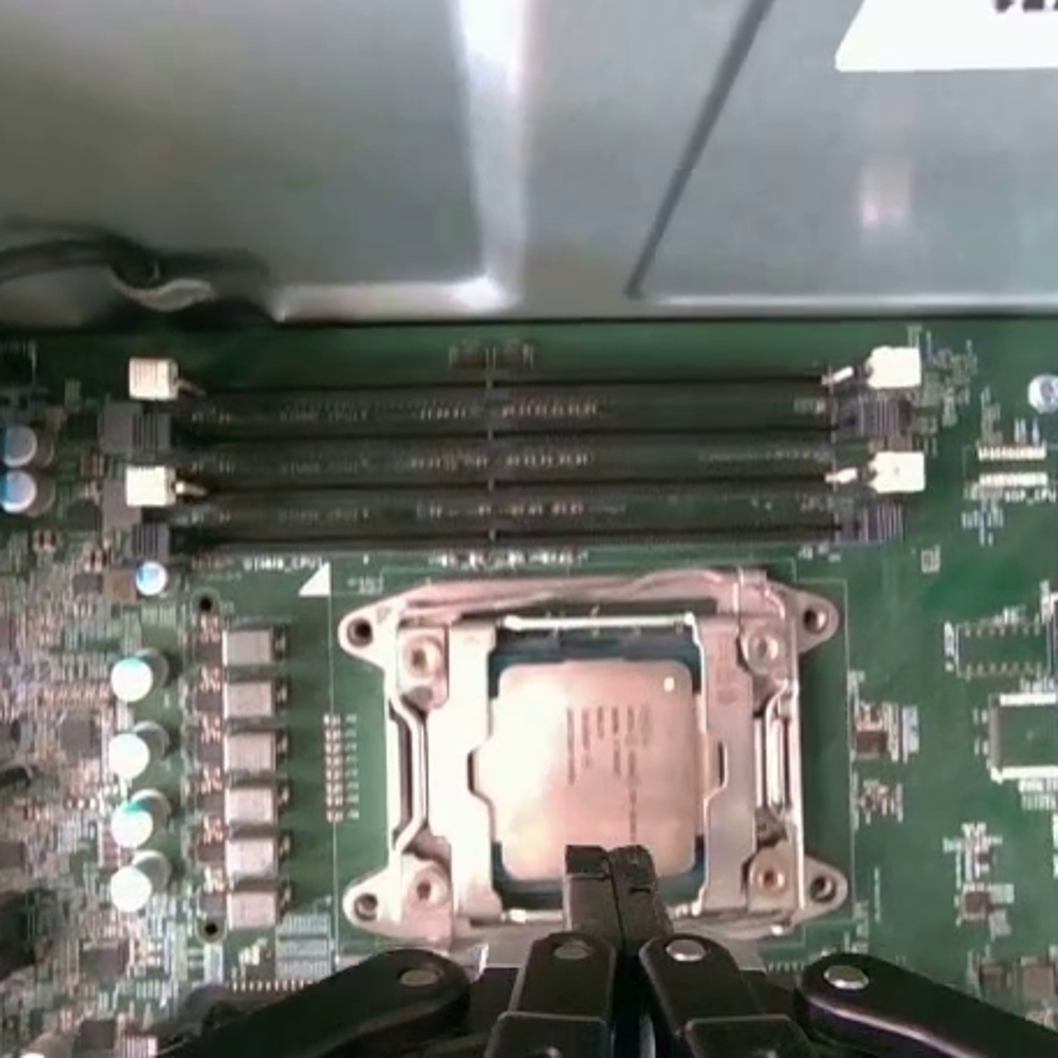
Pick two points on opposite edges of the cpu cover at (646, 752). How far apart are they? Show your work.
Actual span ≈ 8.2 cm
Endpoints: (387, 765), (797, 745)
Apparent span = √((797 - 387)² + (765 - 745)²) = 410 px
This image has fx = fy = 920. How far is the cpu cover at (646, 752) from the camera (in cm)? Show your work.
Distance from the camera = focal length × actual span / apparent span = 920 × 8.2 / 410 = 18.4 cm
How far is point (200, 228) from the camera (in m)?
0.149
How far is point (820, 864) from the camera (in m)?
0.189
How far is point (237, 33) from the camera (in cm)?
9.3
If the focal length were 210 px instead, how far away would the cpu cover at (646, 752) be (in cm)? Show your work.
Distance from the camera = focal length × actual span / apparent span = 210 × 8.2 / 410 = 4.2 cm
